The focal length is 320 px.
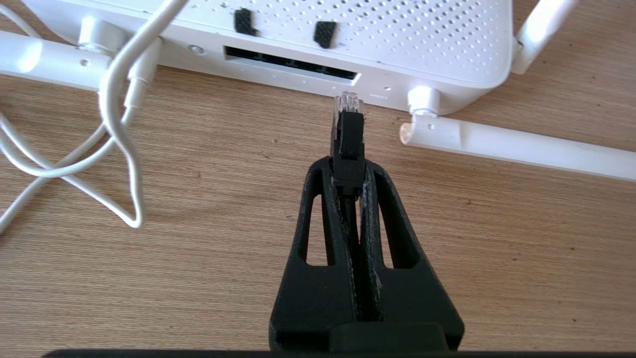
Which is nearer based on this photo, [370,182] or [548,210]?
[370,182]

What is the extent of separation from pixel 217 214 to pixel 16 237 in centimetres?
8.0

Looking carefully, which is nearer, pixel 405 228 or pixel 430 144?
pixel 405 228

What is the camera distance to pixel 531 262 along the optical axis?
0.579 ft

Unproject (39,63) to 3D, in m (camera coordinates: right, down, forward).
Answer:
(-0.102, -0.043, 0.117)

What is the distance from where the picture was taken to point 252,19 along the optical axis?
12.5 centimetres

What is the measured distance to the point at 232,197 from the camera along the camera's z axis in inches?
5.92

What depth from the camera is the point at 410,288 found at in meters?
0.078

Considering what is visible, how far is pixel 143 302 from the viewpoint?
136 millimetres

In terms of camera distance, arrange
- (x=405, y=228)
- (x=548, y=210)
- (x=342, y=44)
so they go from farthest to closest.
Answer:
(x=548, y=210), (x=342, y=44), (x=405, y=228)

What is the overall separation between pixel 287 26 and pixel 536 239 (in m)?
0.171

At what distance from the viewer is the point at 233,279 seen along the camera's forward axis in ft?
0.472

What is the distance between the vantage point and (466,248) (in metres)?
0.170

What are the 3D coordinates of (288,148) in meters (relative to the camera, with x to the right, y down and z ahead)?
(-0.015, -0.017, 0.158)

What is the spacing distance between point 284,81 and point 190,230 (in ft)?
0.270

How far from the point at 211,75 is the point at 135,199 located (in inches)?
2.67

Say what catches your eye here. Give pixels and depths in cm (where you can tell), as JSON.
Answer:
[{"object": "router", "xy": [397, 44], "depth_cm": 13.7}, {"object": "ethernet cable", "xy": [349, 143]}]

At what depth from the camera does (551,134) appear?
0.631 feet
